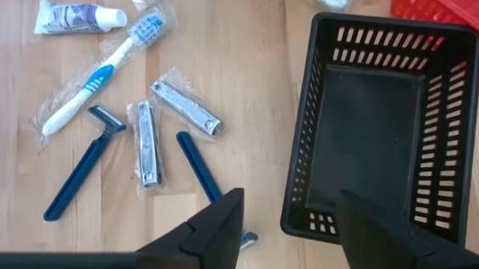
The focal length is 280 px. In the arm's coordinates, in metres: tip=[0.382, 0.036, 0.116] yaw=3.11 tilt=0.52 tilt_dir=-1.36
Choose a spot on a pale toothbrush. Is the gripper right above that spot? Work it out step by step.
Pale toothbrush: pixel (148, 28)
Where the gripper would land: (302, 195)
Gap right in the picture ≈ -0.139 m
Gap up in the picture ≈ 0.153 m
Picture right, in the arm's axes = (cos(yaw), sin(yaw)) = (cos(3.11), sin(3.11)) = (-1.000, 0.032)
Picture up, in the arm's axes = (-sin(yaw), cos(yaw)) = (-0.032, -1.000)
Move = gap right · picture right + gap up · picture up = -0.139 · (-1.000, 0.032) + 0.153 · (-0.032, -1.000) = (0.134, -0.157) m
Target = tip + move = (0.382, 0.036) + (0.134, -0.157) = (0.516, -0.121) m
Length of the move = √(0.134² + (-0.157)²) = 0.206 m
Lined up (within 0.02 m)? 0.206 ≥ 0.02, so no
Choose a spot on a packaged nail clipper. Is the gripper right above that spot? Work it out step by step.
Packaged nail clipper: pixel (172, 91)
Where the gripper would land: (302, 195)
Gap right in the picture ≈ -0.116 m
Gap up in the picture ≈ 0.094 m
Picture right, in the arm's axes = (cos(yaw), sin(yaw)) = (cos(3.11), sin(3.11)) = (-1.000, 0.032)
Picture up, in the arm's axes = (-sin(yaw), cos(yaw)) = (-0.032, -1.000)
Move = gap right · picture right + gap up · picture up = -0.116 · (-1.000, 0.032) + 0.094 · (-0.032, -1.000) = (0.113, -0.098) m
Target = tip + move = (0.382, 0.036) + (0.113, -0.098) = (0.495, -0.062) m
Length of the move = √(0.113² + (-0.098)²) = 0.150 m
Lined up (within 0.02 m)? 0.150 ≥ 0.02, so no
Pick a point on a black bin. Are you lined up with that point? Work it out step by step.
Black bin: pixel (386, 130)
Where the gripper would land: (302, 195)
Gap right in the picture ≈ 0.070 m
Gap up in the picture ≈ 0.054 m
Picture right, in the arm's axes = (cos(yaw), sin(yaw)) = (cos(3.11), sin(3.11)) = (-1.000, 0.032)
Picture up, in the arm's axes = (-sin(yaw), cos(yaw)) = (-0.032, -1.000)
Move = gap right · picture right + gap up · picture up = 0.070 · (-1.000, 0.032) + 0.054 · (-0.032, -1.000) = (-0.072, -0.052) m
Target = tip + move = (0.382, 0.036) + (-0.072, -0.052) = (0.310, -0.016) m
Length of the move = √((-0.072)² + (-0.052)²) = 0.089 m
Lined up (within 0.02 m)? 0.089 ≥ 0.02, so no
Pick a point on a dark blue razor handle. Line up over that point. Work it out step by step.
Dark blue razor handle: pixel (95, 150)
Where the gripper would land: (302, 195)
Gap right in the picture ≈ -0.188 m
Gap up in the picture ≈ 0.040 m
Picture right, in the arm's axes = (cos(yaw), sin(yaw)) = (cos(3.11), sin(3.11)) = (-1.000, 0.032)
Picture up, in the arm's axes = (-sin(yaw), cos(yaw)) = (-0.032, -1.000)
Move = gap right · picture right + gap up · picture up = -0.188 · (-1.000, 0.032) + 0.040 · (-0.032, -1.000) = (0.187, -0.046) m
Target = tip + move = (0.382, 0.036) + (0.187, -0.046) = (0.569, -0.010) m
Length of the move = √(0.187² + (-0.046)²) = 0.193 m
Lined up to begin with (within 0.02 m)? 0.193 ≥ 0.02, so no
